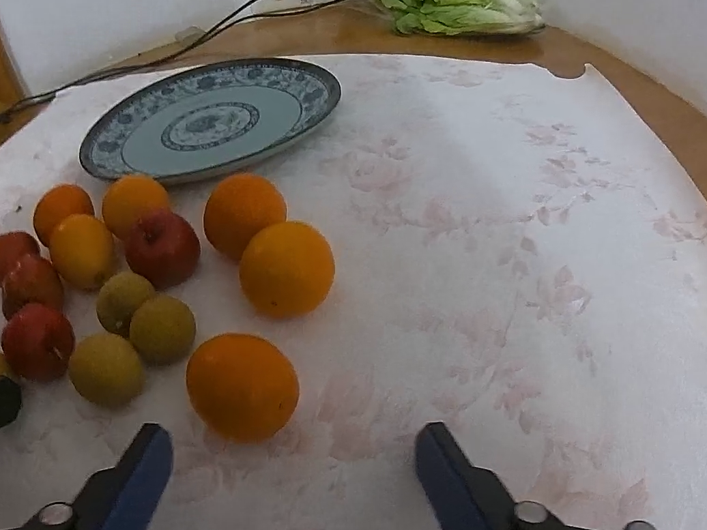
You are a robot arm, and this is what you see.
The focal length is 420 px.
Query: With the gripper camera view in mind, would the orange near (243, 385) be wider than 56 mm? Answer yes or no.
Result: no
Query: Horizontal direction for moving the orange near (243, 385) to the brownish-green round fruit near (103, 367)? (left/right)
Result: left
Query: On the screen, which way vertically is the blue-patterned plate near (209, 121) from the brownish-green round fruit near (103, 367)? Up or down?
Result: up
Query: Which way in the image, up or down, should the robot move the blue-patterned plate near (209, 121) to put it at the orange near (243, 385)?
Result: down
